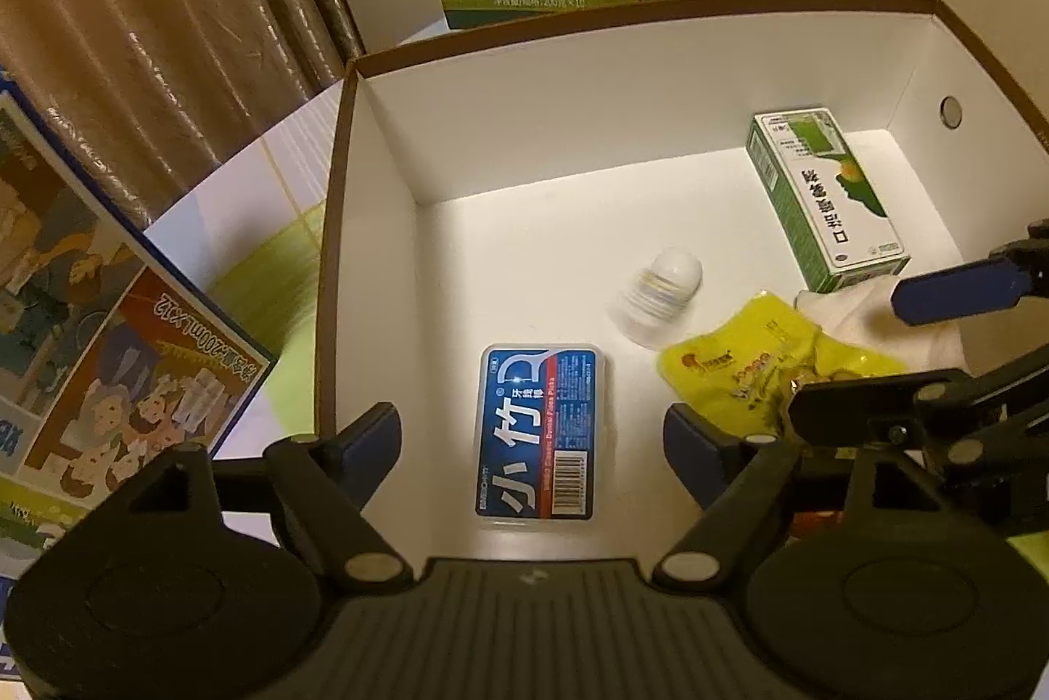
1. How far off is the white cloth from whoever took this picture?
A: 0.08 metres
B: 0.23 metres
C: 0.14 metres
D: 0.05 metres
B
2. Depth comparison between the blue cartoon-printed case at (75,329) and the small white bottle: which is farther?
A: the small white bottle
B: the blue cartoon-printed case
A
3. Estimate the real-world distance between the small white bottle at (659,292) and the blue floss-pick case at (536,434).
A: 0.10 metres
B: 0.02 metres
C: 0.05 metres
A
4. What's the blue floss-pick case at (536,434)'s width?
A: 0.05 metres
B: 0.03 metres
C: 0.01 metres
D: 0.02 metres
A
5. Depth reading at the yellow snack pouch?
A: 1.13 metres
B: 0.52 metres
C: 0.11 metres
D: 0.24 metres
D
